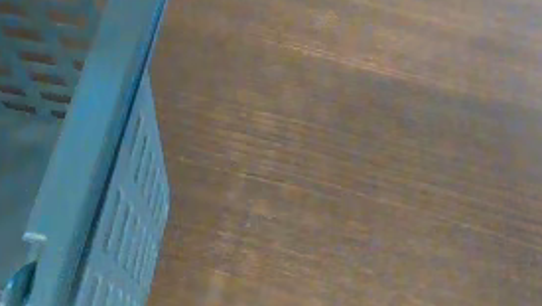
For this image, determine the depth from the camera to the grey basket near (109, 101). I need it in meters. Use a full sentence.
The grey basket near (109, 101) has a depth from the camera of 0.180 meters.
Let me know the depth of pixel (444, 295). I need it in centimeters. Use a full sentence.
The z-distance from the camera to pixel (444, 295) is 43.3 centimeters.
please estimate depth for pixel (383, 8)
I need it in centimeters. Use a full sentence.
The estimated depth of pixel (383, 8) from the camera is 51.5 centimeters.
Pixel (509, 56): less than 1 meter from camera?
yes
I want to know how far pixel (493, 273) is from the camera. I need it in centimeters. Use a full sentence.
From where the picture was taken, pixel (493, 273) is about 43.8 centimeters away.
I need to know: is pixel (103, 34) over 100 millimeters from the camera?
yes
